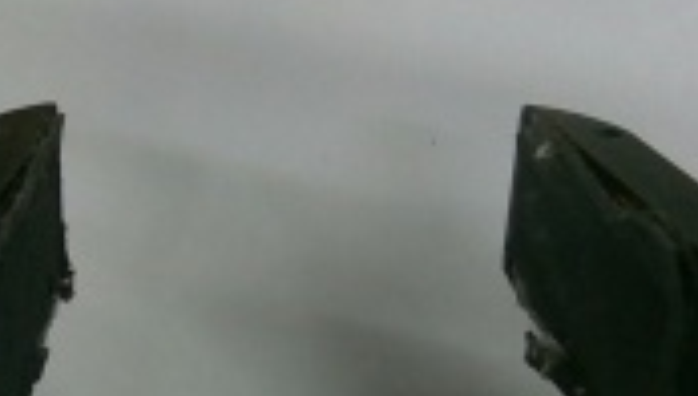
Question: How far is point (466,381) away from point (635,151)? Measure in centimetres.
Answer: Just about 5.9cm.

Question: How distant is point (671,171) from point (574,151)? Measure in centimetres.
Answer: 0.9cm

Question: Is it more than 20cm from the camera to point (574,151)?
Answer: No.

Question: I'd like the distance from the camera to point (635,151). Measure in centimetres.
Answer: Close to 9.1cm.

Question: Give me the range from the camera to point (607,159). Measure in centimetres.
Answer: Roughly 8.9cm from the viewpoint.

